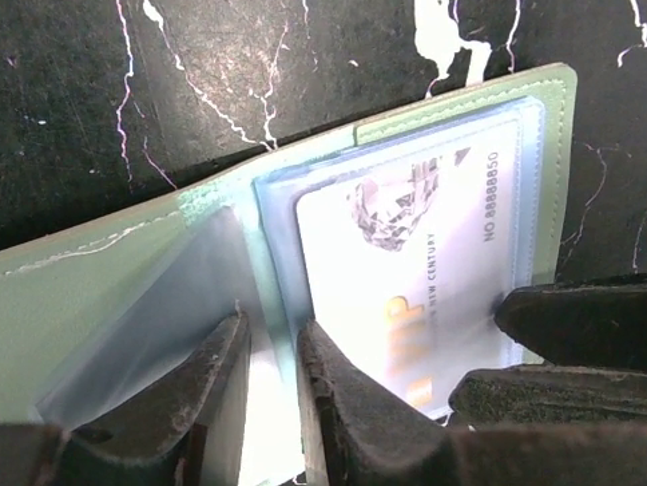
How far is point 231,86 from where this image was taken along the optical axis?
0.396 feet

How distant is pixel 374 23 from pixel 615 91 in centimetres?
7.9

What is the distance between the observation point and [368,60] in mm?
131

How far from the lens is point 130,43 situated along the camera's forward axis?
0.11 metres

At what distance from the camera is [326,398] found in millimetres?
92

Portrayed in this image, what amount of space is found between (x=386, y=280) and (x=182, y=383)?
71 mm

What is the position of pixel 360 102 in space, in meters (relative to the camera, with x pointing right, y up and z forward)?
(0.008, 0.032, 0.135)

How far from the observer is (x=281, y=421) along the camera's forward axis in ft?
0.55

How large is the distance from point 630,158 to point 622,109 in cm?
1.8

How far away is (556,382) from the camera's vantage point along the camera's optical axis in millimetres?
121

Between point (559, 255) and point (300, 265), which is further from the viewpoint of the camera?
point (559, 255)

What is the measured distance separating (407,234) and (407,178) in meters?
0.01

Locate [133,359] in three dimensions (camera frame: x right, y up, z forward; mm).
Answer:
(-46, -28, 136)

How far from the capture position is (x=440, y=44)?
137 millimetres

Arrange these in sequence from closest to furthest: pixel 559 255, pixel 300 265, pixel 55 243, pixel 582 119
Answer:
pixel 55 243 → pixel 300 265 → pixel 582 119 → pixel 559 255

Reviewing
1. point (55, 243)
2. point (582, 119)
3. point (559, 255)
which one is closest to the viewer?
point (55, 243)

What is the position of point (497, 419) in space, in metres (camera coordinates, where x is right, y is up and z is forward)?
(0.037, -0.038, 0.127)

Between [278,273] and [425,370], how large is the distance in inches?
2.39

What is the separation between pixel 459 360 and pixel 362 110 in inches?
3.31

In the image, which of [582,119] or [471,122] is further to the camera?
[582,119]

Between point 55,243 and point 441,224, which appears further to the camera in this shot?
point 441,224

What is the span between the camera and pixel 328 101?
0.430ft

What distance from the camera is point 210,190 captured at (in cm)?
12.6
